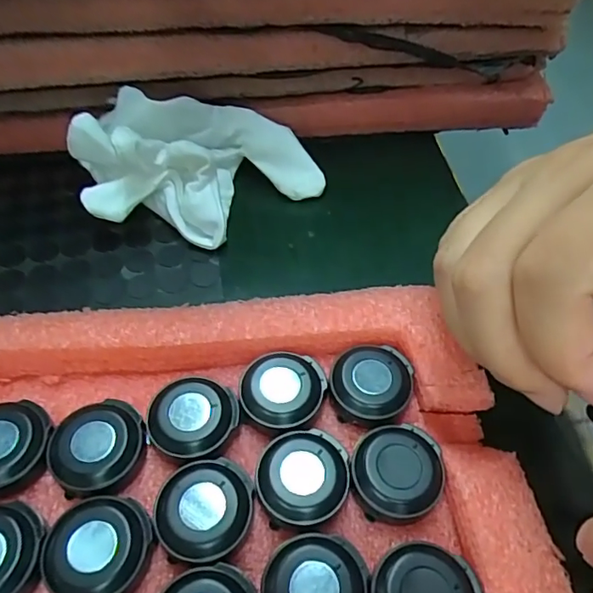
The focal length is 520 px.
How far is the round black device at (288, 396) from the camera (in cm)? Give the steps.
Edge pixels: (239, 389), (326, 389)
True size ≈ 3.1 cm
Size in pixels = 326 − 239 = 87 px
Depth = focal length × true size / size in pixels = 520 × 3.1 / 87 = 18.5 cm
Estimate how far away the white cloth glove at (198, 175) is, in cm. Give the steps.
Edge pixels: (66, 133), (320, 196)
True size ≈ 12.9 cm
Size in pixels = √((320 − 66)² + (196 − 133)²) = 262 px
Depth = focal length × true size / size in pixels = 520 × 12.9 / 262 = 25.6 cm
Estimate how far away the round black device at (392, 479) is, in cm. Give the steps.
Edge pixels: (398, 425), (398, 523)
True size ≈ 3.2 cm
Size in pixels = 523 − 425 = 98 px
Depth = focal length × true size / size in pixels = 520 × 3.2 / 98 = 17.0 cm
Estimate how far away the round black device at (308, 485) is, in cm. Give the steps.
Edge pixels: (302, 430), (302, 528)
True size ≈ 3.2 cm
Size in pixels = 528 − 430 = 98 px
Depth = focal length × true size / size in pixels = 520 × 3.2 / 98 = 17.0 cm
